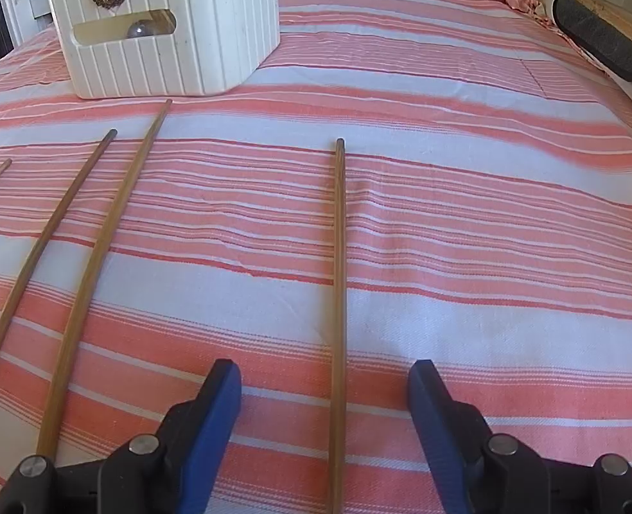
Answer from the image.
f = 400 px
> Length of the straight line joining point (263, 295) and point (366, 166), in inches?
3.5in
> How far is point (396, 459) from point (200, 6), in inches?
9.9in
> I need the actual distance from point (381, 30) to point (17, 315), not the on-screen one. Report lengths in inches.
14.4in
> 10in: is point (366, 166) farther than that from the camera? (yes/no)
no
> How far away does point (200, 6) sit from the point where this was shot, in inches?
7.8in
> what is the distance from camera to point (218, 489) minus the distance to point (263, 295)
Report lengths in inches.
-1.8in
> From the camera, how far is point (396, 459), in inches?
4.1in
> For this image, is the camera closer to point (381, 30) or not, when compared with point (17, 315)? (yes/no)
no
